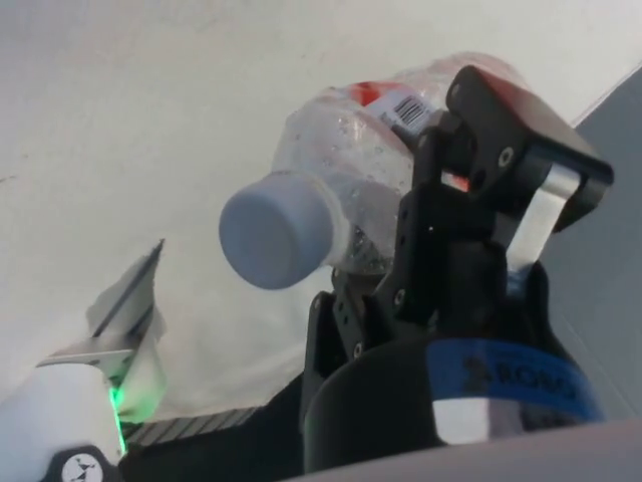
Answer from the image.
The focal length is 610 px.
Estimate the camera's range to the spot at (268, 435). That's 1170mm.
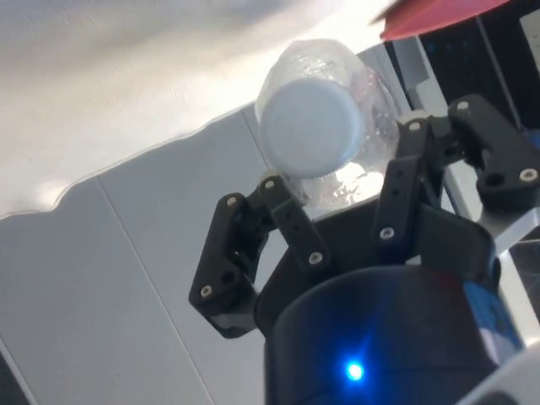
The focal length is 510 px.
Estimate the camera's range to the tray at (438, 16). That's 506mm.
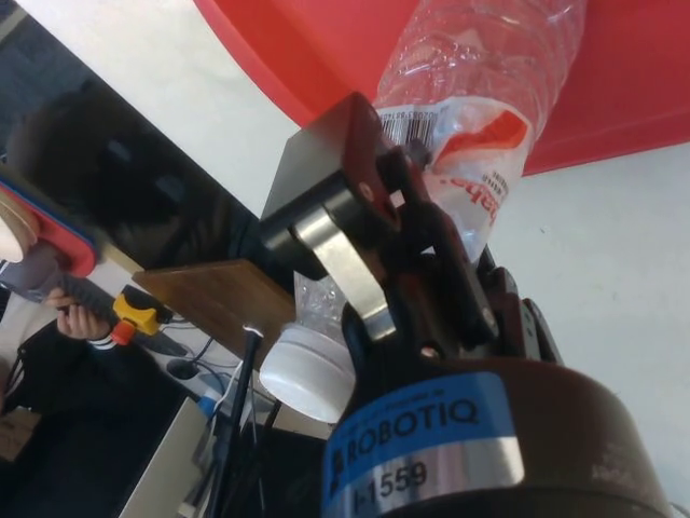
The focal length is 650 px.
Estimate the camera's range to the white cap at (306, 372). That's 215mm.
